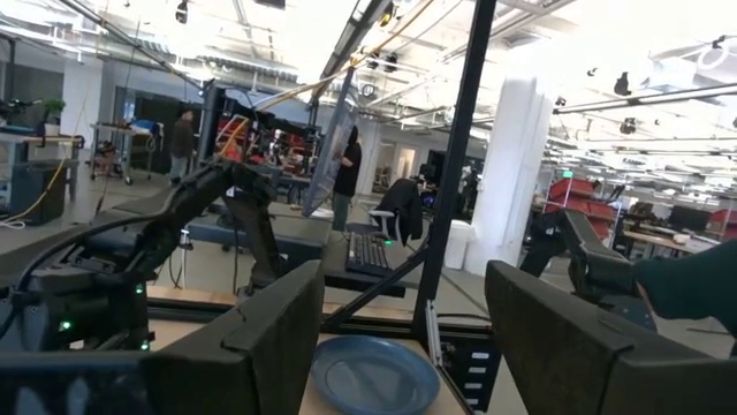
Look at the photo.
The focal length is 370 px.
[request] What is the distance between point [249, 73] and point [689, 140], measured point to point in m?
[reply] About 6.09 m
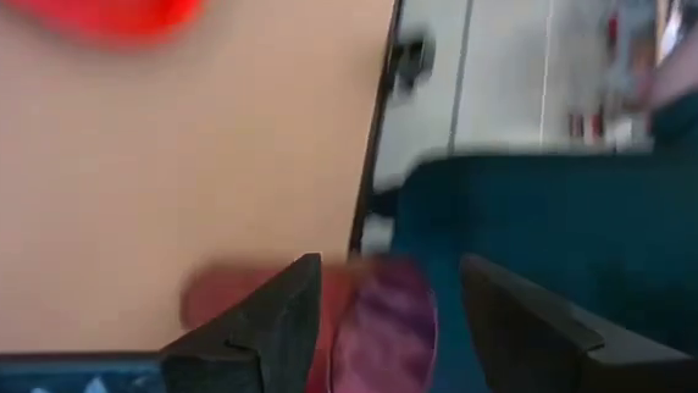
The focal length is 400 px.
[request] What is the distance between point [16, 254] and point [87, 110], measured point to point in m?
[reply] About 0.09 m
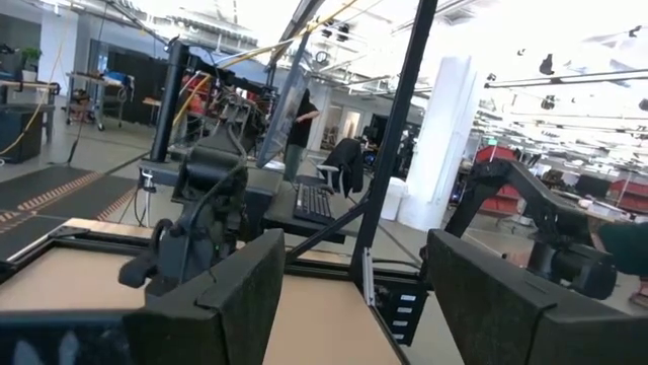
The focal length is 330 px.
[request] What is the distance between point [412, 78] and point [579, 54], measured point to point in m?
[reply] About 4.73 m
